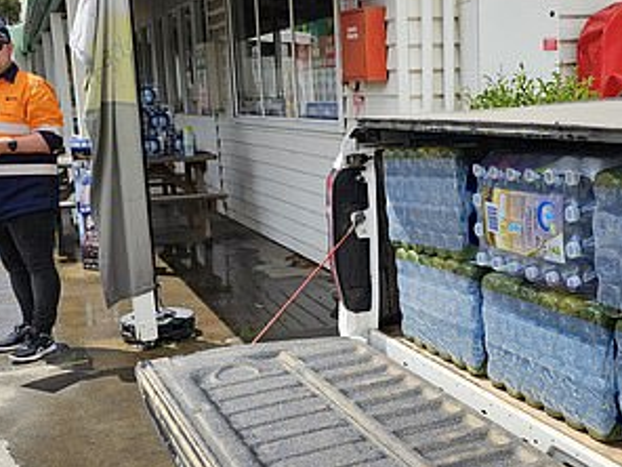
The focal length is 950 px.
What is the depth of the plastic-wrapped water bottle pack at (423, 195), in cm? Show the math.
Edges: (430, 147), (430, 250)
Real span ≈ 33.6 cm
Span in pixels = 250 - 147 = 103 px
Distance = focal length · real span / span in pixels = 950 · 33.6 / 103 = 309.9 cm
